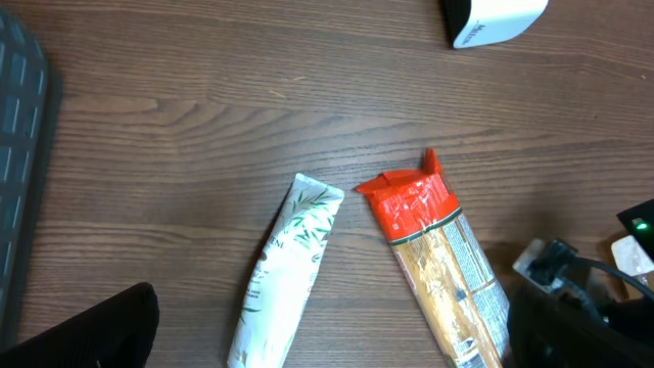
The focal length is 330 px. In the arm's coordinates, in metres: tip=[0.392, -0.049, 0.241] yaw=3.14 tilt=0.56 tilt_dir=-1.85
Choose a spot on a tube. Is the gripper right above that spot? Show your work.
Tube: pixel (286, 271)
Spot straight below the gripper: (289, 240)
Offset right in the image ~ -0.002 m
Offset up in the image ~ -0.027 m
Image right, in the arm's axes = (cos(yaw), sin(yaw)) = (cos(3.14), sin(3.14)) = (-1.000, 0.002)
Image up, in the arm's axes = (-sin(yaw), cos(yaw)) = (-0.002, -1.000)
Move = offset right * image right + offset up * image up = -0.002 * (-1.000, 0.002) + (-0.027) * (-0.002, -1.000) = (0.002, 0.027) m
Target = tip + move = (0.392, -0.049) + (0.002, 0.027) = (0.394, -0.022) m
Length of the move = sqrt(0.002**2 + 0.027**2) = 0.027 m
Lined up (within 0.02 m)? 0.027 >= 0.02, so no
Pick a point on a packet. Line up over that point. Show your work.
Packet: pixel (444, 271)
Spot straight below the gripper: (289, 240)
Offset right in the image ~ 0.156 m
Offset up in the image ~ -0.034 m
Image right, in the arm's axes = (cos(yaw), sin(yaw)) = (cos(3.14), sin(3.14)) = (-1.000, 0.002)
Image up, in the arm's axes = (-sin(yaw), cos(yaw)) = (-0.002, -1.000)
Move = offset right * image right + offset up * image up = 0.156 * (-1.000, 0.002) + (-0.034) * (-0.002, -1.000) = (-0.156, 0.034) m
Target = tip + move = (0.392, -0.049) + (-0.156, 0.034) = (0.236, -0.015) m
Length of the move = sqrt((-0.156)**2 + 0.034**2) = 0.160 m
Lined up before moving (within 0.02 m)? 0.160 >= 0.02, so no
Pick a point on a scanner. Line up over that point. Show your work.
Scanner: pixel (494, 18)
Spot straight below the gripper: (289, 240)
Offset right in the image ~ 0.200 m
Offset up in the image ~ 0.220 m
Image right, in the arm's axes = (cos(yaw), sin(yaw)) = (cos(3.14), sin(3.14)) = (-1.000, 0.002)
Image up, in the arm's axes = (-sin(yaw), cos(yaw)) = (-0.002, -1.000)
Move = offset right * image right + offset up * image up = 0.200 * (-1.000, 0.002) + 0.220 * (-0.002, -1.000) = (-0.200, -0.220) m
Target = tip + move = (0.392, -0.049) + (-0.200, -0.220) = (0.192, -0.269) m
Length of the move = sqrt((-0.200)**2 + (-0.220)**2) = 0.297 m
Lined up before moving (within 0.02 m)? 0.297 >= 0.02, so no
